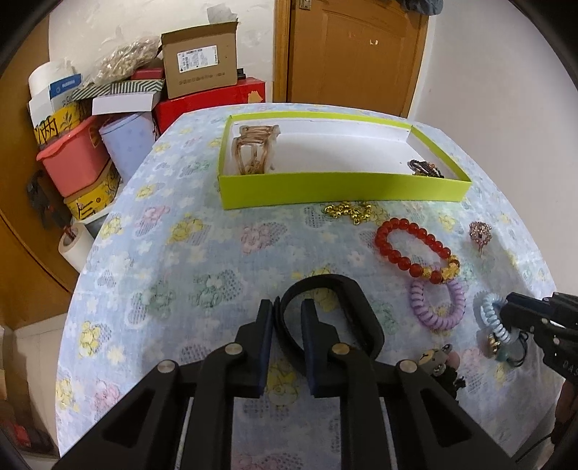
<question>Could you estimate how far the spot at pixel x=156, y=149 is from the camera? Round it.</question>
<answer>roughly 0.26m</answer>
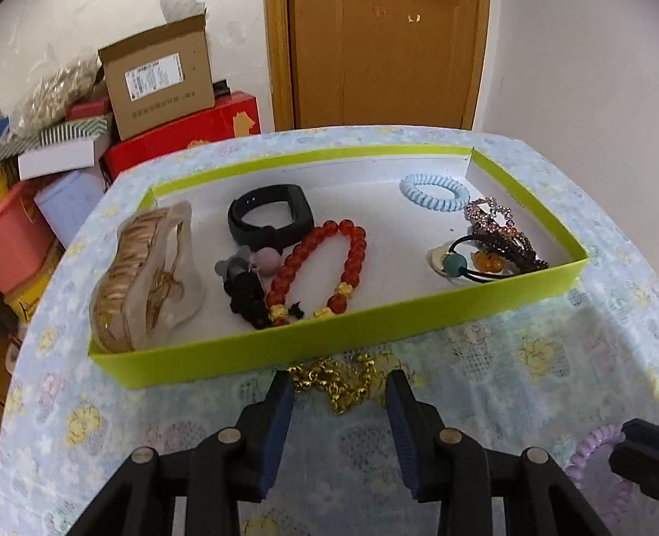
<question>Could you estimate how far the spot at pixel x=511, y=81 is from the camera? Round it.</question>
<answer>roughly 0.94m</answer>
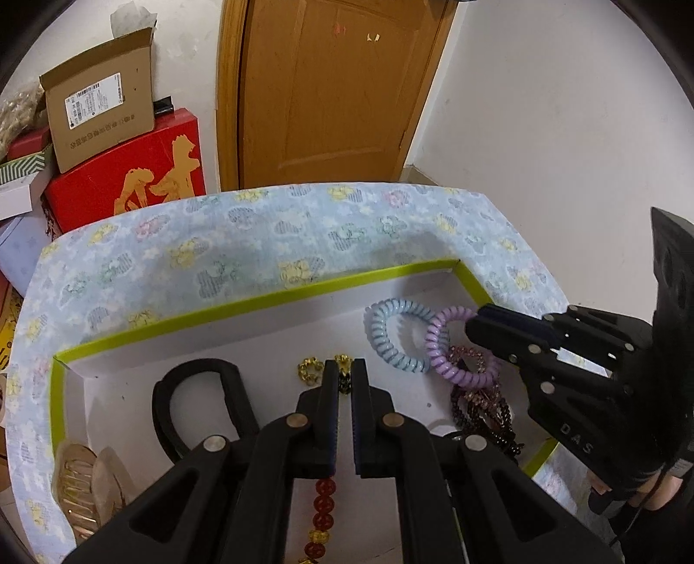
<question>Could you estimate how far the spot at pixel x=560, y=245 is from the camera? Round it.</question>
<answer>roughly 0.84m</answer>
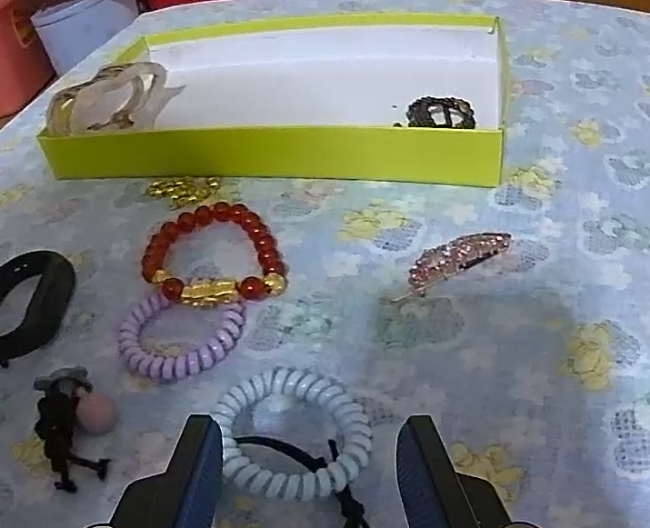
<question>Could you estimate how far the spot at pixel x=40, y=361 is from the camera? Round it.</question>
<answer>roughly 0.23m</answer>
